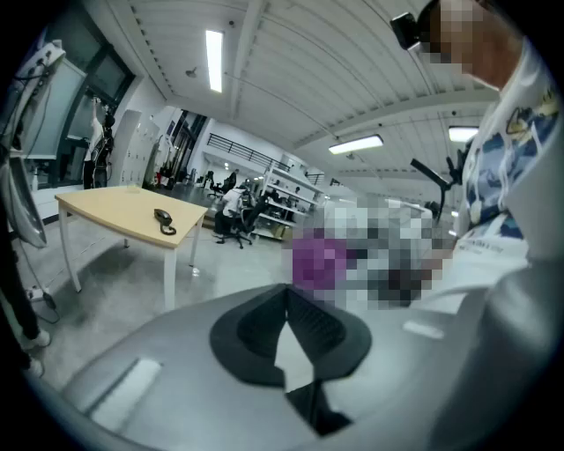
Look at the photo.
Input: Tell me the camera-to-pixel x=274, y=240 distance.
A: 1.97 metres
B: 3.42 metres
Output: B: 3.42 metres
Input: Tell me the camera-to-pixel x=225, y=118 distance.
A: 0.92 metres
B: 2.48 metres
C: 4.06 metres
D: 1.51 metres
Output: B: 2.48 metres
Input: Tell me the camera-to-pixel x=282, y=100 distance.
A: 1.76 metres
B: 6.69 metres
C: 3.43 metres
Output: A: 1.76 metres
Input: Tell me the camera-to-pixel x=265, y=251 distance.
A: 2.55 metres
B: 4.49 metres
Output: A: 2.55 metres
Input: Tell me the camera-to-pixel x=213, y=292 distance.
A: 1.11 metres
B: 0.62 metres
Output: A: 1.11 metres
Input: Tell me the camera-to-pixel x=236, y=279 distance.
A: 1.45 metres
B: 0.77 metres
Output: A: 1.45 metres
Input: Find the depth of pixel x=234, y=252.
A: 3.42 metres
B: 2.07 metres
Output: B: 2.07 metres
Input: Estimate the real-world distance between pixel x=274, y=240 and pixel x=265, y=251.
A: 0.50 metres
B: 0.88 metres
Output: B: 0.88 metres
